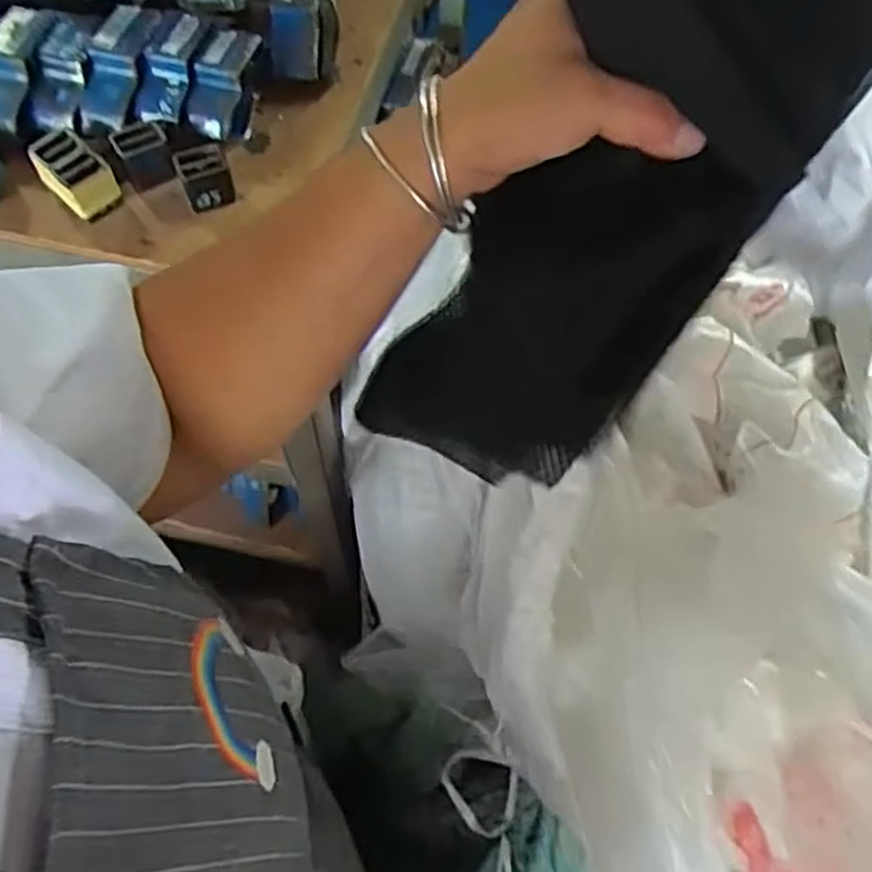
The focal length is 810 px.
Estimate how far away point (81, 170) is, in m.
0.485
